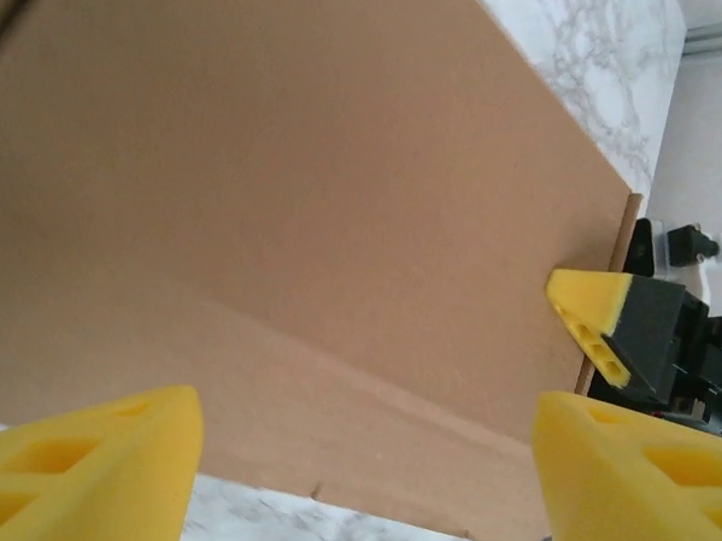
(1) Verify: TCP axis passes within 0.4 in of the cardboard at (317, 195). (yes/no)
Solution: no
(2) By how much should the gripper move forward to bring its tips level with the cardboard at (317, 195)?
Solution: 8 cm
